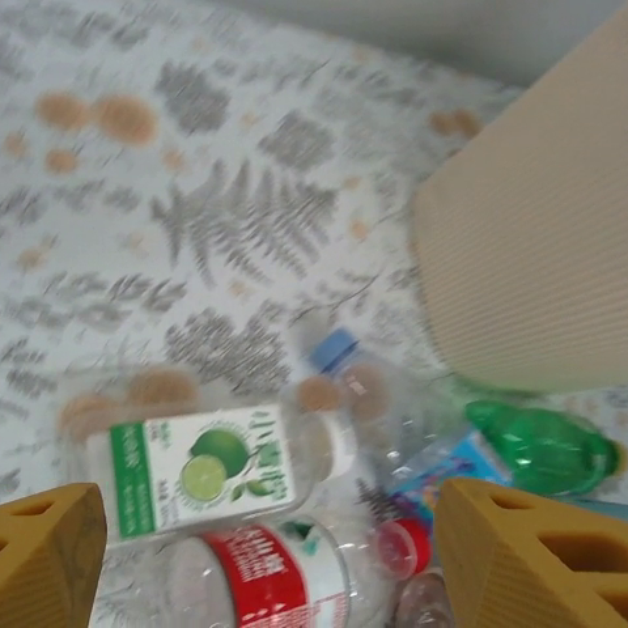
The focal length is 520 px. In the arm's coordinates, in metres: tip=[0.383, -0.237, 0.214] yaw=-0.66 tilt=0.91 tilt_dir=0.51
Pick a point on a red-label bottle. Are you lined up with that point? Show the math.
Red-label bottle: at (267, 576)
Where the gripper would land if lowered vertically: (95, 513)
Offset right in the image ≈ 0.067 m
Offset up in the image ≈ -0.028 m
Image right, in the arm's axes = (cos(yaw), sin(yaw)) = (cos(-0.66), sin(-0.66)) = (0.790, -0.613)
Image up, in the arm's axes = (-sin(yaw), cos(yaw)) = (0.613, 0.790)
Move = offset right × image right + offset up × image up = 0.067 × (0.790, -0.613) + (-0.028) × (0.613, 0.790) = (0.036, -0.063) m
Goal = tip + move = (0.383, -0.237) + (0.036, -0.063) = (0.419, -0.300) m
Distance to move = √(0.036² + (-0.063)²) = 0.073 m
Lined up (within 0.02 m)? 0.073 ≥ 0.02, so no
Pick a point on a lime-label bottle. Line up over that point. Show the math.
Lime-label bottle: at (207, 471)
Where the gripper would land if lowered vertically: (95, 513)
Offset right in the image ≈ 0.047 m
Offset up in the image ≈ 0.019 m
Image right, in the arm's axes = (cos(yaw), sin(yaw)) = (cos(-0.66), sin(-0.66)) = (0.790, -0.613)
Image up, in the arm's axes = (-sin(yaw), cos(yaw)) = (0.613, 0.790)
Move = offset right × image right + offset up × image up = 0.047 × (0.790, -0.613) + 0.019 × (0.613, 0.790) = (0.049, -0.014) m
Goal = tip + move = (0.383, -0.237) + (0.049, -0.014) = (0.432, -0.251) m
Distance to move = √(0.049² + (-0.014)²) = 0.051 m
Lined up to begin with (within 0.02 m)? 0.051 ≥ 0.02, so no
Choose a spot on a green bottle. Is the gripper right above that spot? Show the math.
Green bottle: at (540, 444)
Where the gripper would land if lowered vertically: (95, 513)
Offset right in the image ≈ 0.290 m
Offset up in the image ≈ 0.041 m
Image right, in the arm's axes = (cos(yaw), sin(yaw)) = (cos(-0.66), sin(-0.66)) = (0.790, -0.613)
Image up, in the arm's axes = (-sin(yaw), cos(yaw)) = (0.613, 0.790)
Move = offset right × image right + offset up × image up = 0.290 × (0.790, -0.613) + 0.041 × (0.613, 0.790) = (0.254, -0.145) m
Goal = tip + move = (0.383, -0.237) + (0.254, -0.145) = (0.637, -0.382) m
Distance to move = √(0.254² + (-0.145)²) = 0.292 m
Lined up (within 0.02 m)? 0.292 ≥ 0.02, so no
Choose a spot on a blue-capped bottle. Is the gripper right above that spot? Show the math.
Blue-capped bottle: at (339, 352)
Where the gripper would land if lowered vertically: (95, 513)
Offset right in the image ≈ 0.137 m
Offset up in the image ≈ 0.095 m
Image right, in the arm's axes = (cos(yaw), sin(yaw)) = (cos(-0.66), sin(-0.66)) = (0.790, -0.613)
Image up, in the arm's axes = (-sin(yaw), cos(yaw)) = (0.613, 0.790)
Move = offset right × image right + offset up × image up = 0.137 × (0.790, -0.613) + 0.095 × (0.613, 0.790) = (0.166, -0.009) m
Goal = tip + move = (0.383, -0.237) + (0.166, -0.009) = (0.549, -0.246) m
Distance to move = √(0.166² + (-0.009)²) = 0.166 m
Lined up (within 0.02 m)? 0.166 ≥ 0.02, so no
